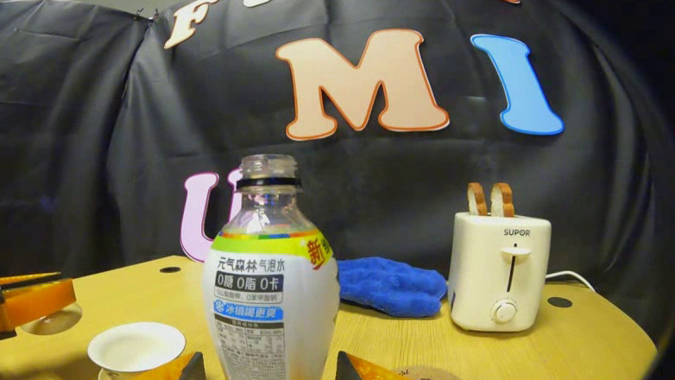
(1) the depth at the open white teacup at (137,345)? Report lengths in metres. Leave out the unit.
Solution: 0.168
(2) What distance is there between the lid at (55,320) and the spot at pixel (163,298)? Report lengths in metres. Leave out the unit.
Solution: 0.336
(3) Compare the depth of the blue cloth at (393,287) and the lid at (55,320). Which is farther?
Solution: blue cloth
